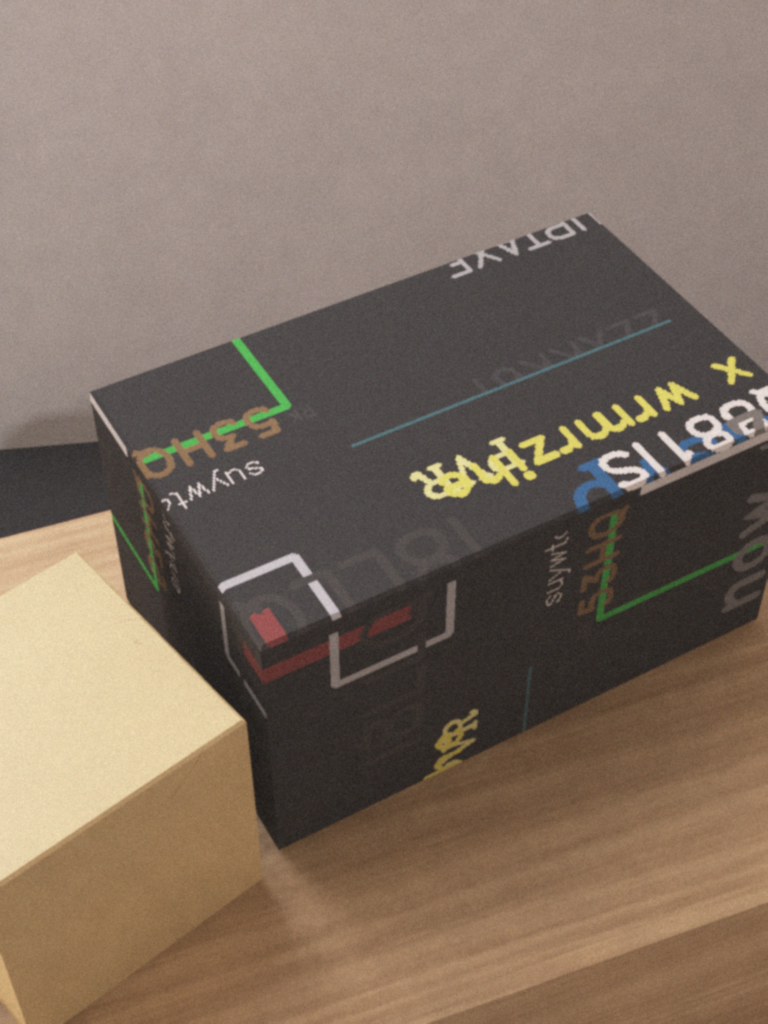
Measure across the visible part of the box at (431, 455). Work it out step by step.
Actual size ≈ 10.3 cm
Endpoints: (355, 296), (557, 714)
Size in pixels = √((557 − 355)² + (714 − 296)²) = 464 px
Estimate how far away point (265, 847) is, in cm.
33.7
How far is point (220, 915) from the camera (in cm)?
32.6
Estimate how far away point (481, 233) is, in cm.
80.2
